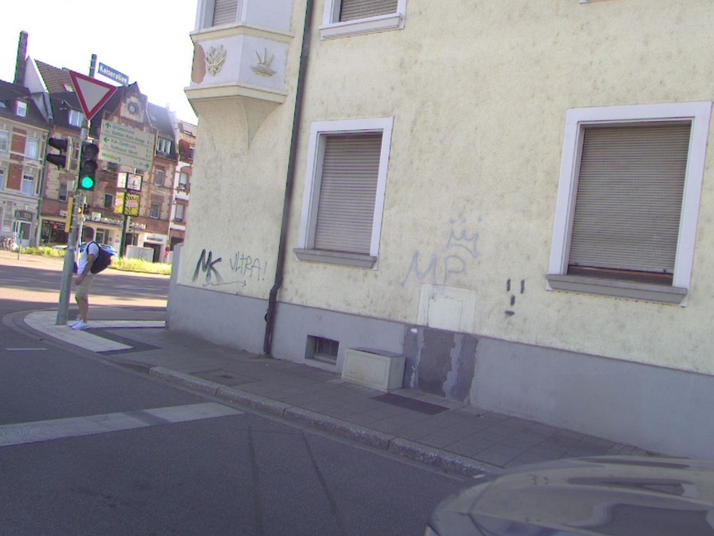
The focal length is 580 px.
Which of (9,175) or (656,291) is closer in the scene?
(656,291)

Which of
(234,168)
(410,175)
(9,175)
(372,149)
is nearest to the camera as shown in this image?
(410,175)

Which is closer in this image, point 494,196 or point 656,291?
point 656,291

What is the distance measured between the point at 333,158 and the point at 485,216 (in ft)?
9.36

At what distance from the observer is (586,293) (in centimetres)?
631

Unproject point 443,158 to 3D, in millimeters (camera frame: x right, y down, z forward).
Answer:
(1163, -1394, 7616)

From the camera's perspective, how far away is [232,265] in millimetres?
9933

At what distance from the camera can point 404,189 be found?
7.97 meters

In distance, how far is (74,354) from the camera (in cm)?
844

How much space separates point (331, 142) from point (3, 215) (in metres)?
56.0

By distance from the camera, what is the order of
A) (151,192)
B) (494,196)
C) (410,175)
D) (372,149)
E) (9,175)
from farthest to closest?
(151,192)
(9,175)
(372,149)
(410,175)
(494,196)

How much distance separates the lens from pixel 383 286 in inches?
317

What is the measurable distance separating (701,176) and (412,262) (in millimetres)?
3603

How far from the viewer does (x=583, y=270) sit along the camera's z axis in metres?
6.62

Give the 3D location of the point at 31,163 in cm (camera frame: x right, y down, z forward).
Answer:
(-2990, -922, 5664)

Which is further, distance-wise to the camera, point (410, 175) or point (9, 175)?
point (9, 175)

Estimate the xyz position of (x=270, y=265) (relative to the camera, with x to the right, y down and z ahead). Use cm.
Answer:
(-137, -3, 941)

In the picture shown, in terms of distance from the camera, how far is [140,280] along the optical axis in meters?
27.8

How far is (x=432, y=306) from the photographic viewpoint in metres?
7.57

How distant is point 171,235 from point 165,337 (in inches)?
2438

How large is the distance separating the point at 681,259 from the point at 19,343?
8.84 m

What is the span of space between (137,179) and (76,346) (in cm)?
2804

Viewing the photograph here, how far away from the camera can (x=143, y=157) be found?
11505 mm
